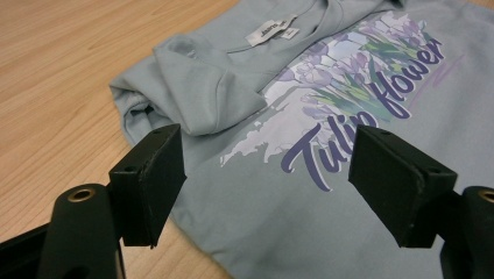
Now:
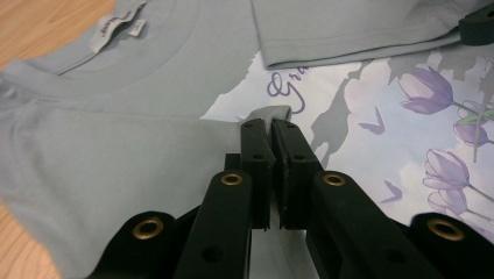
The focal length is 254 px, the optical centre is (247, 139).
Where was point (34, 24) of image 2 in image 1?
[141, 15]
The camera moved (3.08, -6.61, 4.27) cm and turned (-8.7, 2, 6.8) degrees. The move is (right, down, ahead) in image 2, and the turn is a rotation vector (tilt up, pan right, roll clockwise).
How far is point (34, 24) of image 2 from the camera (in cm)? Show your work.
Same point in image 1: (141, 15)
Lens distortion: small
Corrected for the turn = (141, 15) rotated by (8.7, -2, -6.8) degrees = (102, -24)
Disparity in x = 102 - 34 = 68 px
Pixels from centre = 102 - 247 = -145 px
Depth = (focal length · move right - pixels from centre · move ahead) / disparity = (254 · 3.08 - (-145) · 4.27) / 68 = (782.32 - (-619.15)) / 68 = 1401.47 / 68 = 20.6 cm
